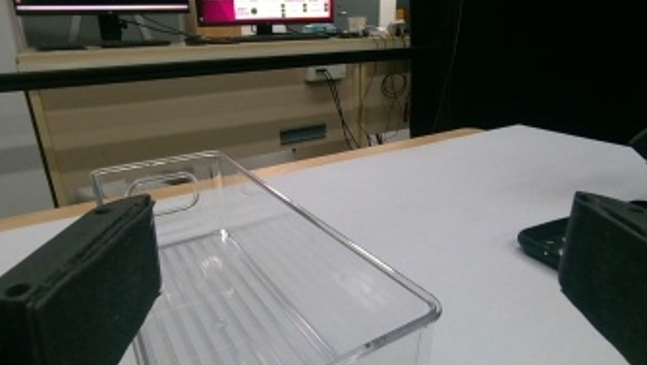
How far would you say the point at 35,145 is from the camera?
121.7 centimetres

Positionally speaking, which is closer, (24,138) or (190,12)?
(24,138)

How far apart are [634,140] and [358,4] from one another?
3273 millimetres

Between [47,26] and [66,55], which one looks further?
[47,26]

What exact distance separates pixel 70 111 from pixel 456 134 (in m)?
1.15

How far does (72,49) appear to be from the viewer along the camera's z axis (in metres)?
1.34

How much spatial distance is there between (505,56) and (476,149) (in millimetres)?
1042

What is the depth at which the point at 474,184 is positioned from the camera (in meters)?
0.47

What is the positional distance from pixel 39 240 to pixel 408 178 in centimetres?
37.8

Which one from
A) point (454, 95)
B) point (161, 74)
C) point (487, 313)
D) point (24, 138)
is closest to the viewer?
point (487, 313)

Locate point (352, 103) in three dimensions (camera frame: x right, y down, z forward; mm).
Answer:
(122, -335, 1780)

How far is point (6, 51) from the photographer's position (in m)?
1.11

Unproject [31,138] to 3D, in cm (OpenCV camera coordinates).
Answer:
(-86.0, -13.1, 120.8)

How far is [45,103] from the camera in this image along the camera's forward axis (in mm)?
1225

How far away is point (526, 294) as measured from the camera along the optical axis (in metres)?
0.28

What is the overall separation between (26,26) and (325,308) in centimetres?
205.6

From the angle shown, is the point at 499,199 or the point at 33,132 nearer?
the point at 499,199

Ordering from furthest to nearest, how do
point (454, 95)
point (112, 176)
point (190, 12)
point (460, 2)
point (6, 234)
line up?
1. point (190, 12)
2. point (454, 95)
3. point (460, 2)
4. point (6, 234)
5. point (112, 176)

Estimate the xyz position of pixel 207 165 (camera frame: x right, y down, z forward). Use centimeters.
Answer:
(-9.4, -1.4, 33.7)

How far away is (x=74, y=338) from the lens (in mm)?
61

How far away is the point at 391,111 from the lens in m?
1.91

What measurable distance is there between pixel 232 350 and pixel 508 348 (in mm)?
155

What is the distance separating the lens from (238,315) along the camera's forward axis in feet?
0.86
